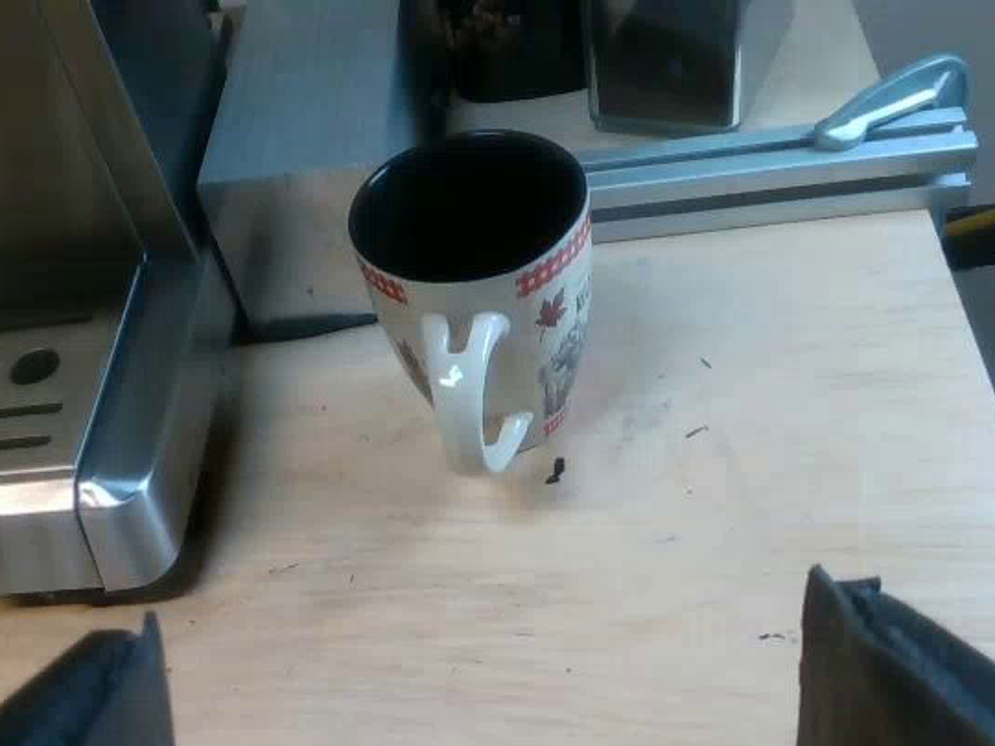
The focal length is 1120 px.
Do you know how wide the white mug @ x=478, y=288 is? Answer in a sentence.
Side to side, the width of the white mug @ x=478, y=288 is about 7.4 centimetres.
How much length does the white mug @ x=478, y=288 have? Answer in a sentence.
In the real world, the longest dimension of the white mug @ x=478, y=288 is about 12.0 centimetres.
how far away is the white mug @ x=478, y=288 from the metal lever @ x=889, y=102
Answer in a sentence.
The vector from the metal lever @ x=889, y=102 to the white mug @ x=478, y=288 has a length of 24.0 centimetres.
